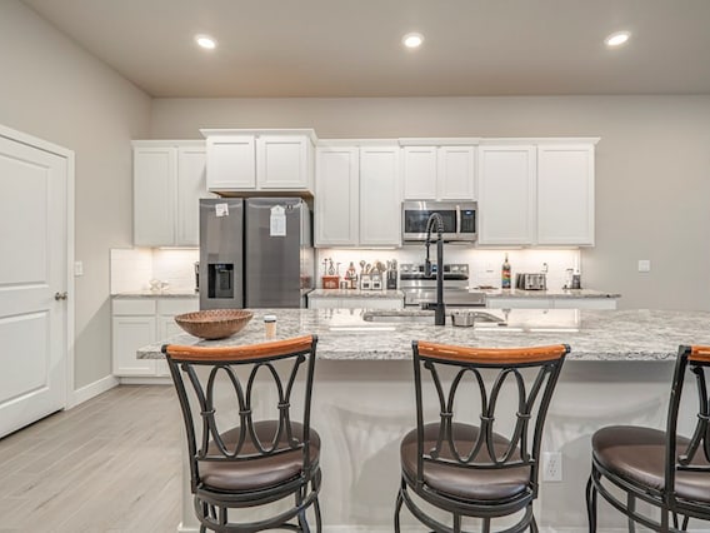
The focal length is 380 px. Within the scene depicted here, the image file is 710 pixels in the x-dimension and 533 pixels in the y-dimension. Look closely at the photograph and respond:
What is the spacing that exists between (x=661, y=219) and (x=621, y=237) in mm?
486

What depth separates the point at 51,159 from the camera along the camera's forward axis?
123 inches

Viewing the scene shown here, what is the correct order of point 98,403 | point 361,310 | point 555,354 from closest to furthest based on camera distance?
point 555,354 < point 361,310 < point 98,403

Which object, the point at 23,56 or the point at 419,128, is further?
the point at 419,128

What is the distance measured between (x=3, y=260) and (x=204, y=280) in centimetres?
141

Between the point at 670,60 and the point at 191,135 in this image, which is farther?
the point at 191,135

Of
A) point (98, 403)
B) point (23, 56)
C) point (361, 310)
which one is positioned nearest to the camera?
point (361, 310)

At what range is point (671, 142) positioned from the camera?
4.26 metres

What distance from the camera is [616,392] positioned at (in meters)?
1.62

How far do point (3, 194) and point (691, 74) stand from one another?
240 inches

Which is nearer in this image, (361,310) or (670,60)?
(361,310)

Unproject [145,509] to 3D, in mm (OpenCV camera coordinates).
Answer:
(-1074, 1249, 1977)

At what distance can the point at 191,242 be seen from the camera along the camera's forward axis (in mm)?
4147

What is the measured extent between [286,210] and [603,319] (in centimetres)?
265

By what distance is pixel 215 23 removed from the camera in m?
3.00

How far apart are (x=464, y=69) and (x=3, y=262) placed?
414 centimetres

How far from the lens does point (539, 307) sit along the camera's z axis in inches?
148

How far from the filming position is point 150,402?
3.43 m

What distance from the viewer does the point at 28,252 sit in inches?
115

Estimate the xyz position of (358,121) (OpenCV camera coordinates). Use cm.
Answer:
(4, -167, 441)

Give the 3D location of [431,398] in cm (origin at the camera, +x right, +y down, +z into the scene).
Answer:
(33, 56, 163)

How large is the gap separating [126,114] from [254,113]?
1.31 m

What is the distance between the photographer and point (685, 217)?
4267 mm
